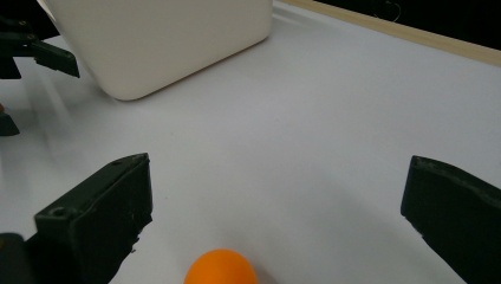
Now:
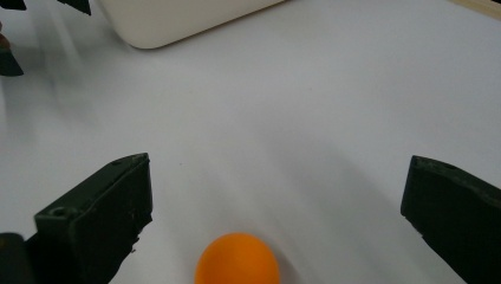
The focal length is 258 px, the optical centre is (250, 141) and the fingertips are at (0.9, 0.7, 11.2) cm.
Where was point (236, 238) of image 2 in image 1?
[221, 253]
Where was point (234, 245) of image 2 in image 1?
[218, 259]
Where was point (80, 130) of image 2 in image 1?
[72, 176]
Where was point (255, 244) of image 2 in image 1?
[236, 256]
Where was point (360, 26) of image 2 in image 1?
[318, 64]
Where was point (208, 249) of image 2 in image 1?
[196, 263]
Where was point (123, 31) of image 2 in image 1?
[108, 86]
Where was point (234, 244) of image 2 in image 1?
[218, 258]
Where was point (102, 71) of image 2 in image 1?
[90, 123]
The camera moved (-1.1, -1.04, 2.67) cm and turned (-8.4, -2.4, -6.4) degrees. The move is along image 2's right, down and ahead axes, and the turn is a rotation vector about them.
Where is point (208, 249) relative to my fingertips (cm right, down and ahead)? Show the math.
Same point in image 1: (196, 263)
Lens distortion: small
With the camera's turn undone = (196, 263) rotated by (8.4, 2.4, 6.4) degrees = (199, 213)
Parallax in y = 213 - 249 = -36 px
Pixels from centre = 213 - 141 = 72 px
Depth = (focal length * move down - pixels from centre * move ahead) / parallax = (258 * (-1.04) - 72 * 2.67) / (-36) = (-268.32 - 192.24) / (-36) = -460.56 / (-36) = 12.8 cm
Right of the camera = (x - centre x) * depth / focal length = (208 - 250) * 12.8 / 258 = -2.1 cm
Down from the camera = (y - centre y) * depth / focal length = (249 - 141) * 12.8 / 258 = 5.4 cm
From the fingertips = (right, down, depth) - fingertips = (-2.1, 5.4, 12.8) - (0.9, 0.7, 11.2) = (-3.0, 4.7, 1.6) cm
Between the fingers? no
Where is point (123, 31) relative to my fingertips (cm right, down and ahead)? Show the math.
Same point in image 1: (108, 86)
Lens distortion: small
With the camera's turn undone = (108, 86) rotated by (8.4, 2.4, 6.4) degrees = (125, 31)
Parallax in x = 125 - 123 = 2 px, too small to triangulate
Depth ~ 24.0 cm
Right of the camera ~ -11.9 cm
Down from the camera ~ -10.4 cm
From the fingertips = (right, down, depth) - fingertips = (-11.9, -10.4, 24.0) - (0.9, 0.7, 11.2) = (-12.8, -11.1, 12.8) cm
Between the fingers? no
